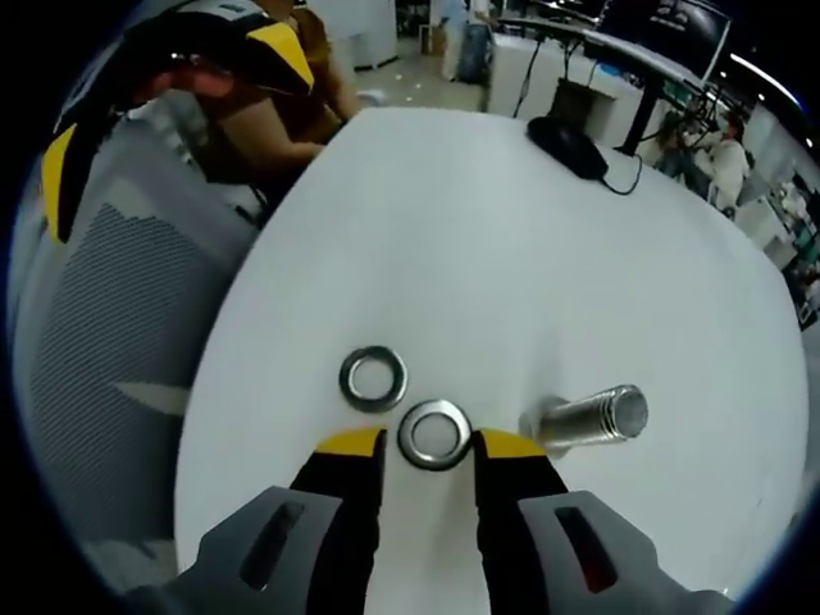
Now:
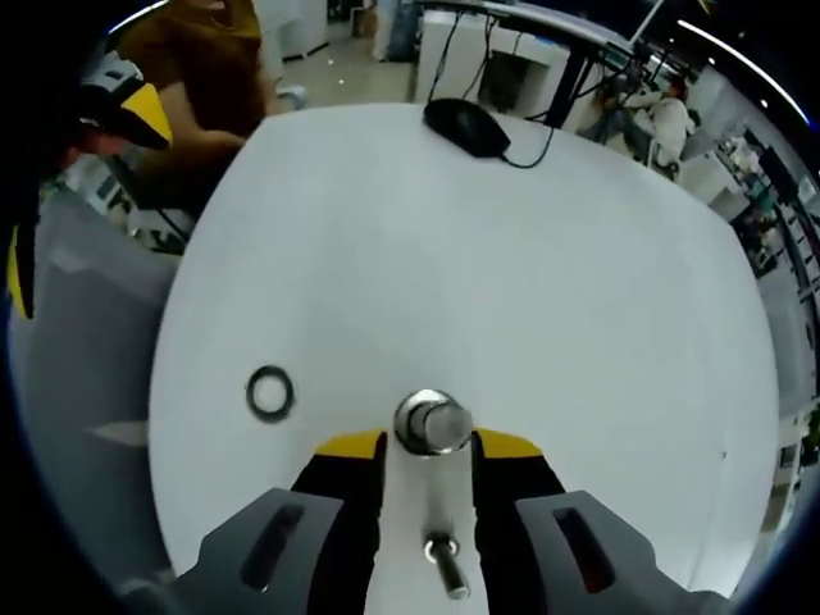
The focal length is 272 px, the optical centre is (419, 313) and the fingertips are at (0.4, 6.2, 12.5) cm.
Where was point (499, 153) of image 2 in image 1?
[599, 176]
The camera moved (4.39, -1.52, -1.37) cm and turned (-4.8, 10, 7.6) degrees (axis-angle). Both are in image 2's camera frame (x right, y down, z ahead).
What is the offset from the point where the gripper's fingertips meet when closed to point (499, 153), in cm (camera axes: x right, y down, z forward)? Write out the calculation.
Same point in image 1: (599, 176)
Lens distortion: too large to triangulate
Depth by eye: about 23.7 cm
Right of the camera: about 8.2 cm
Down from the camera: about -16.5 cm
Offset = (right, down, depth) - fingertips = (8.2, -16.5, 23.7) - (0.4, 6.2, 12.5) = (7.8, -22.7, 11.2) cm
Between the fingers? no
